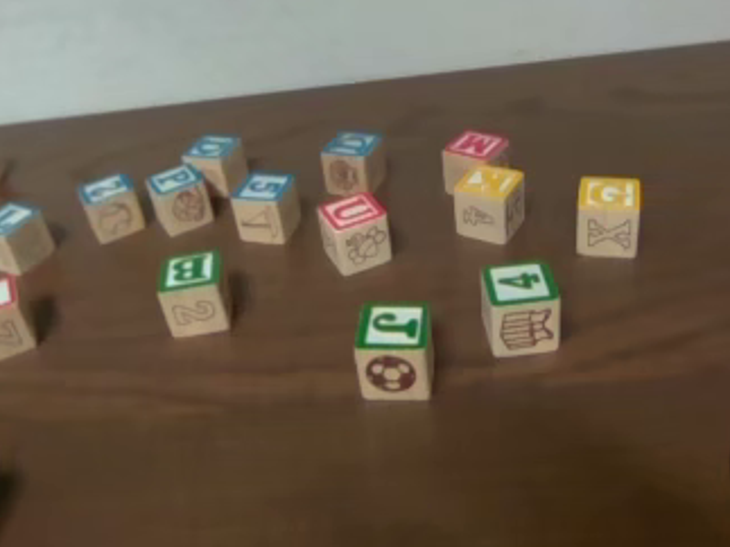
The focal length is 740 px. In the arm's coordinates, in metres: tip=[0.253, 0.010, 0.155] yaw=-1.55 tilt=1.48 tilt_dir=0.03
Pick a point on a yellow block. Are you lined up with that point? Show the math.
Yellow block: pixel (609, 193)
Going straight down, the gripper lands: below the picture
Error right in the picture: about 0.117 m
Error up in the picture: about 0.265 m
Picture right, in the arm's axes = (cos(yaw), sin(yaw)) = (cos(-1.55), sin(-1.55)) = (0.021, -1.000)
Picture up, in the arm's axes = (-sin(yaw), cos(yaw)) = (1.000, 0.021)
Move = error right * picture right + error up * picture up = 0.117 * (0.021, -1.000) + 0.265 * (1.000, 0.021) = (0.267, -0.111) m
New position = tip + move = (0.253, 0.010) + (0.267, -0.111) = (0.520, -0.101) m
Distance to move = sqrt(0.267^2 + (-0.111)^2) = 0.289 m
Lined up (within 0.02 m)? 0.289 >= 0.02, so no
